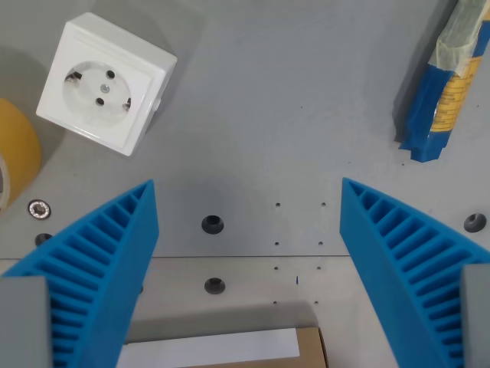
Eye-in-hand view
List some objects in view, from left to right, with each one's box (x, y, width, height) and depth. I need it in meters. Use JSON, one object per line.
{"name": "yellow tape roll", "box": [0, 99, 41, 115], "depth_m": 0.316}
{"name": "metal screw", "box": [28, 199, 23, 21], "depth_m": 0.368}
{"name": "white power socket", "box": [37, 13, 140, 143], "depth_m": 0.292}
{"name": "cardboard box", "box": [117, 327, 211, 41], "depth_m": 0.397}
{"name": "blue taped tube", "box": [400, 16, 90, 147], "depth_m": 0.298}

